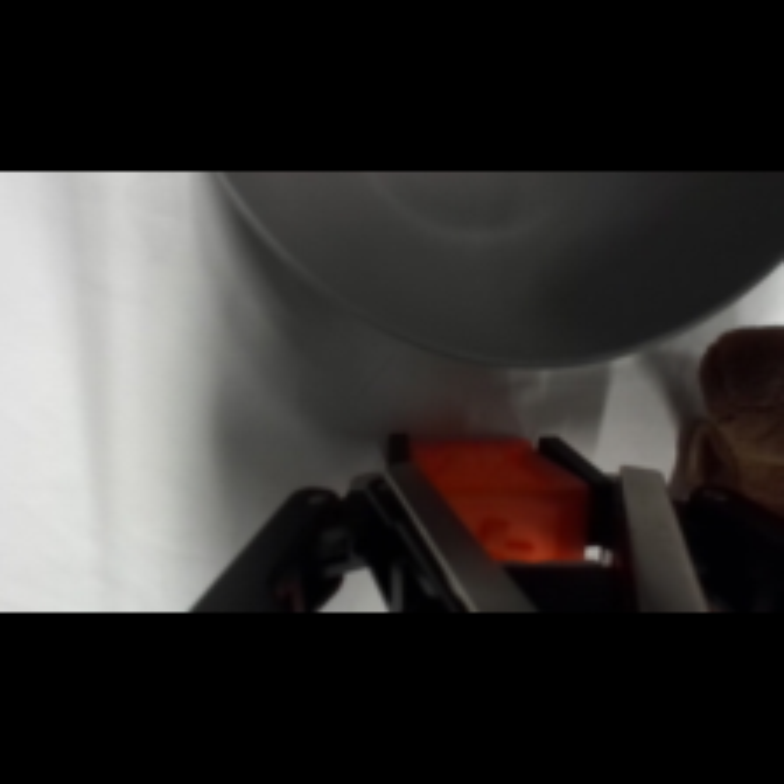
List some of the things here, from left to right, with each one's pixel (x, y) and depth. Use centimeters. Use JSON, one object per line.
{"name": "gray metal bowl", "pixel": [488, 267], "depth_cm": 14.7}
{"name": "brown plush toy", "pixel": [740, 446], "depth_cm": 13.6}

